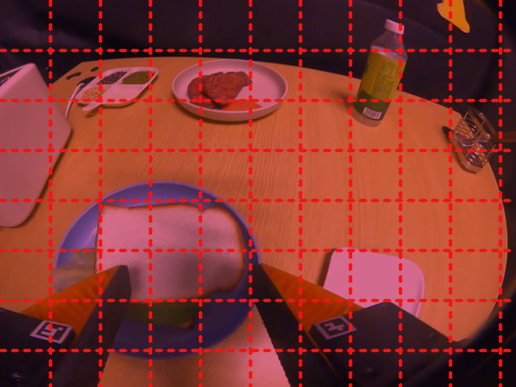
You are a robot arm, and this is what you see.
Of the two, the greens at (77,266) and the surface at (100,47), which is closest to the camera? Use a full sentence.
Comparing the greens at (77,266) and the surface at (100,47), the smaller distance from the camera belongs to the greens at (77,266).
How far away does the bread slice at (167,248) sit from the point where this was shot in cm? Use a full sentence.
From the viewpoint of this photo, the bread slice at (167,248) is 20.3 cm away.
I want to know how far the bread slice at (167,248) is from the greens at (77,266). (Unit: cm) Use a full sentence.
The bread slice at (167,248) and the greens at (77,266) sit about 9.0 cm from each other.
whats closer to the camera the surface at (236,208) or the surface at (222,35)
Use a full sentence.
The surface at (236,208) and the surface at (222,35) differ in depth, and the closer of them is the surface at (236,208).
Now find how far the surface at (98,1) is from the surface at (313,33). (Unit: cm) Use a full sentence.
A straight line from the surface at (313,33) to the surface at (98,1) would be 56.6 cm long.
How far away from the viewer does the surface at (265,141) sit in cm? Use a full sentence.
Looking through the camera, the surface at (265,141) is about 34.0 cm away.
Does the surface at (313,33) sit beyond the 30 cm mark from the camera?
yes
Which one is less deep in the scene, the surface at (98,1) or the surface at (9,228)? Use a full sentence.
Of the surface at (98,1) and the surface at (9,228), the lower depth value goes to the surface at (9,228).
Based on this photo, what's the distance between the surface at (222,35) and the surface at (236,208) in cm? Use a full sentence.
A string stretched from the surface at (222,35) to the surface at (236,208) would measure 49.9 cm.
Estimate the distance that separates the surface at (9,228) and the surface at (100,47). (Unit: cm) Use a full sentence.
distance from the surface at (9,228) to the surface at (100,47) is roughly 64.5 cm
